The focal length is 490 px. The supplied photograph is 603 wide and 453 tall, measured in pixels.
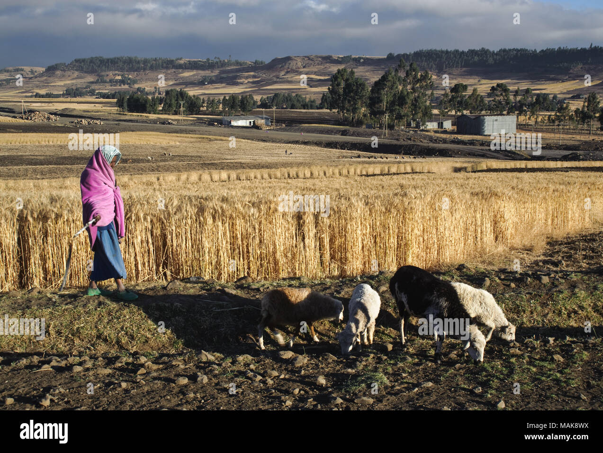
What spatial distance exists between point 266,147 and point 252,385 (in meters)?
55.3

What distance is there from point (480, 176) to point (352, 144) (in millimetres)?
41042

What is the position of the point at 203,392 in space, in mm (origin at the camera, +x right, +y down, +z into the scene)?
(-1040, 1758, 5170)

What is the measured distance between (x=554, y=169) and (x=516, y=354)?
107 ft

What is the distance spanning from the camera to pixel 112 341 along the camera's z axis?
6.67 m

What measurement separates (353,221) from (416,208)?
1851 millimetres

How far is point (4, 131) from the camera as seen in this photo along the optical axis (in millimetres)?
64713

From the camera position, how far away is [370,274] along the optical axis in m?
9.54

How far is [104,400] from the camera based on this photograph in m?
4.98

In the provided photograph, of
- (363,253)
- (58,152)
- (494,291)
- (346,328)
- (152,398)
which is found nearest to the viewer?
(152,398)

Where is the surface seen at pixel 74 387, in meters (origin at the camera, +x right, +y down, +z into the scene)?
(-2.46, 1.74, 5.28)

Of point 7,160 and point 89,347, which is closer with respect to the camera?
point 89,347

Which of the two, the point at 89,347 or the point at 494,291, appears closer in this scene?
the point at 89,347

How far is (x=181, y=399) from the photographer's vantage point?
500cm

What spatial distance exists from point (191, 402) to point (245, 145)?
187 feet

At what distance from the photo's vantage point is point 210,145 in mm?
57840

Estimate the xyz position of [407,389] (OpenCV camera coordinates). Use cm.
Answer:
(116, 179, 534)

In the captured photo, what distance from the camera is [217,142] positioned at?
62.7 meters

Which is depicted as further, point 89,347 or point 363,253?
point 363,253

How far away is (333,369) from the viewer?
5947mm

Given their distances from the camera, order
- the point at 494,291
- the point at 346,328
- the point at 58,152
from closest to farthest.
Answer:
the point at 346,328, the point at 494,291, the point at 58,152

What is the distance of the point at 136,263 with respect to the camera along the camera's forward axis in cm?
940

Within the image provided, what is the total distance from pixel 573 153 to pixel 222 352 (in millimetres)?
51771
